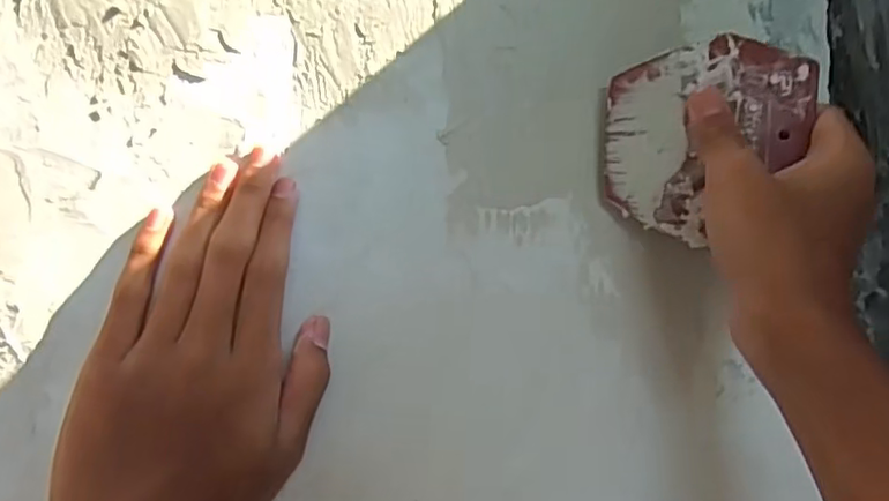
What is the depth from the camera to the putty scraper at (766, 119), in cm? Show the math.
Edges: (702, 43), (702, 248)
Physical span across the line of sight ≈ 9.9 cm
Span in the image = 248 - 43 = 205 px
Focal length ≈ 700 px
Distance from the camera = focal length · physical span / span in the image = 700 · 9.9 / 205 = 33.8 cm
